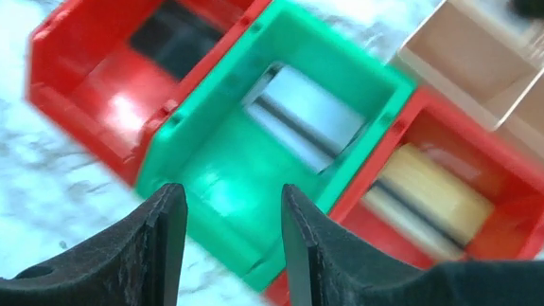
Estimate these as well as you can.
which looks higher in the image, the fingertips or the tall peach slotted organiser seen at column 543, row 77 the tall peach slotted organiser seen at column 543, row 77
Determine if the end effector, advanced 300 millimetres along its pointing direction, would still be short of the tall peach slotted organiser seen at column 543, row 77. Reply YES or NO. NO
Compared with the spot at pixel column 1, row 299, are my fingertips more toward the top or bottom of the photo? top
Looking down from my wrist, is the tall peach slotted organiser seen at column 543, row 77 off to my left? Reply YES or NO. NO
